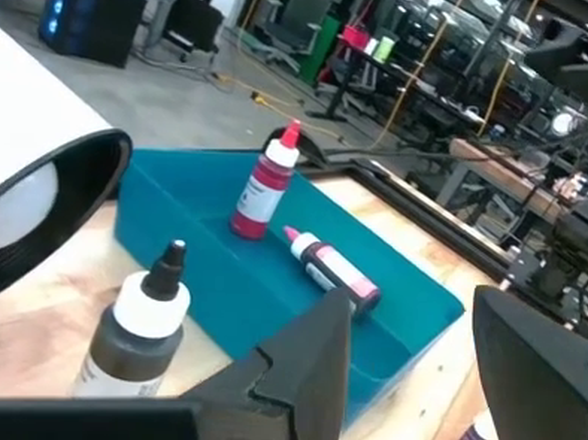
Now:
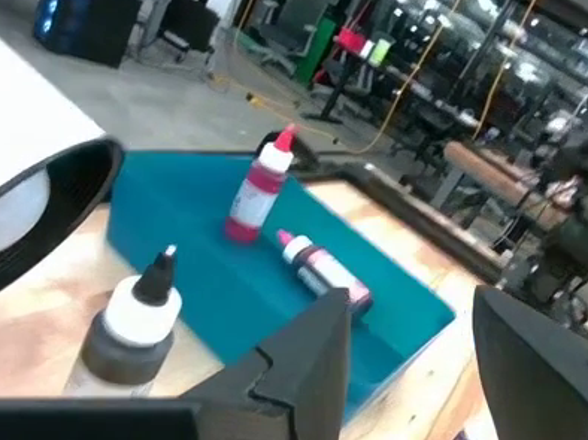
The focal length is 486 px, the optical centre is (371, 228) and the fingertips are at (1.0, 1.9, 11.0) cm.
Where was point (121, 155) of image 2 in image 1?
[129, 150]
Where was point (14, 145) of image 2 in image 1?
[19, 139]
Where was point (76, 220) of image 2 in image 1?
[85, 214]
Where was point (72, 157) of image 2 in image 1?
[80, 148]
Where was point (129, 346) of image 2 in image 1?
[138, 342]
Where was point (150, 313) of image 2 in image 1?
[159, 307]
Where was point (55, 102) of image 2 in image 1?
[62, 95]
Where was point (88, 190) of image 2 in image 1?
[97, 183]
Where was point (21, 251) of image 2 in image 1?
[31, 245]
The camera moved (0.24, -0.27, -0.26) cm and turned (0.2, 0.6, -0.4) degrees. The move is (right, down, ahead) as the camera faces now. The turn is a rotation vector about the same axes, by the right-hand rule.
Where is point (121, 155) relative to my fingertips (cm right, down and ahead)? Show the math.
In image 1: (129, 150)
Lens distortion: small
Without the rotation = (129, 150) rotated by (-0.2, -0.6, 0.4) degrees = (123, 150)
Shift in y = 150 − 155 = -5 px, too small to triangulate
Depth by eye ≈ 22.8 cm
Right of the camera ≈ -11.9 cm
Down from the camera ≈ -3.4 cm
From the fingertips = (right, down, depth) − fingertips = (-11.9, -3.4, 22.8) − (1.0, 1.9, 11.0) = (-12.9, -5.3, 11.8) cm
If I closed now, would that point be between the fingertips? no
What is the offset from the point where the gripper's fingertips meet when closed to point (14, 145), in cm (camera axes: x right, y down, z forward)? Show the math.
In image 1: (19, 139)
Lens distortion: small
Without the rotation = (19, 139) rotated by (-0.2, -0.6, 0.4) degrees = (12, 138)
Shift in y = 138 − 145 = -7 px, too small to triangulate
Depth by eye ≈ 16.8 cm
Right of the camera ≈ -12.6 cm
Down from the camera ≈ -2.9 cm
From the fingertips = (right, down, depth) − fingertips = (-12.6, -2.9, 16.8) − (1.0, 1.9, 11.0) = (-13.6, -4.8, 5.8) cm
If I closed now, would that point be between the fingertips? no
